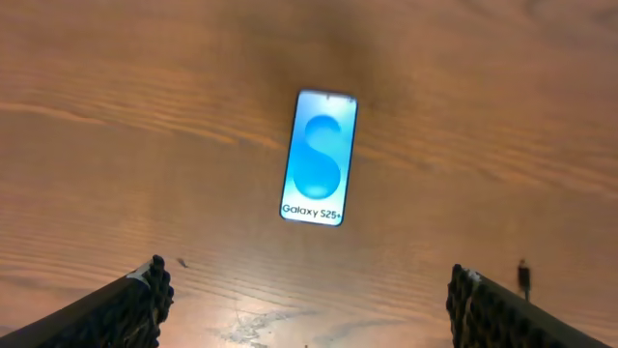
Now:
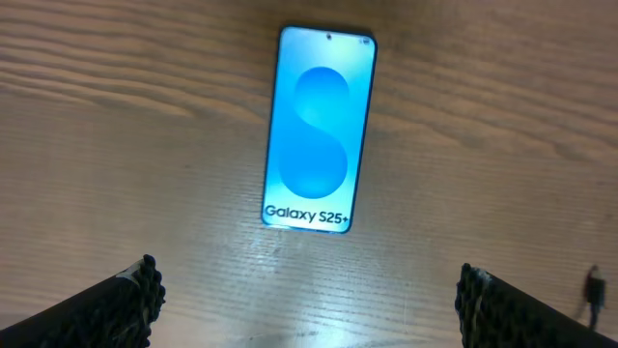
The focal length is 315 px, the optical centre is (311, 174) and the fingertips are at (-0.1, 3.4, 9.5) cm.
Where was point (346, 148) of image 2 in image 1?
[339, 165]
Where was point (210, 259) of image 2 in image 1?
[239, 246]
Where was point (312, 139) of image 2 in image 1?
[316, 159]
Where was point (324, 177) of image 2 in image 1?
[324, 184]
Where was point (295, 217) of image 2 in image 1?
[304, 213]
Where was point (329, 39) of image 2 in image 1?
[328, 99]
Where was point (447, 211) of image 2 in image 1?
[410, 213]
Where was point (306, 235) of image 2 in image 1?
[310, 227]
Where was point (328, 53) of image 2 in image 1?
[328, 107]
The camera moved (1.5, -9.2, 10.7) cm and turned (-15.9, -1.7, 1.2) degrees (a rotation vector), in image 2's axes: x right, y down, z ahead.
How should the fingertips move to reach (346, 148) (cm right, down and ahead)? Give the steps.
Same point in image 1: (339, 165)
Lens distortion: small
Without the rotation = (339, 165) rotated by (15.9, 1.7, -1.2) degrees = (349, 74)
Shift in y = 74 - 148 = -74 px
Pixels from centre = 74 - 174 = -100 px
Depth = (focal length × move down - pixels from centre × move ahead) / shift = (315 × (-9.2) - (-100) × 10.7) / (-74) = (-2898 - (-1070)) / (-74) = -1828 / (-74) = 24.7 cm
Right of the camera = (x - centre x) × depth / focal length = (346 - 311) × 24.7 / 315 = 2.7 cm
Down from the camera = (y - centre y) × depth / focal length = (148 - 174) × 24.7 / 315 = -2.0 cm
Offset = (right, down, depth) - fingertips = (2.7, -2.0, 24.7) - (-0.1, 3.4, 9.5) = (2.8, -5.4, 15.2) cm
Between the fingers? no
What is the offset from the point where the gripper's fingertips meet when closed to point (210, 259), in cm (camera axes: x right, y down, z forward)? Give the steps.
Same point in image 1: (239, 246)
Lens distortion: small
Without the rotation = (239, 246) rotated by (15.9, 1.7, -1.2) degrees = (251, 159)
Shift in y = 159 - 259 = -100 px
Pixels from centre = 159 - 174 = -15 px
Depth = (focal length × move down - pixels from centre × move ahead) / shift = (315 × (-9.2) - (-15) × 10.7) / (-100) = (-2898 - (-160.5)) / (-100) = -2737.5 / (-100) = 27.4 cm
Right of the camera = (x - centre x) × depth / focal length = (210 - 311) × 27.4 / 315 = -8.8 cm
Down from the camera = (y - centre y) × depth / focal length = (259 - 174) × 27.4 / 315 = 7.4 cm
Offset = (right, down, depth) - fingertips = (-8.8, 7.4, 27.4) - (-0.1, 3.4, 9.5) = (-8.7, 4.0, 17.9) cm
Between the fingers? no
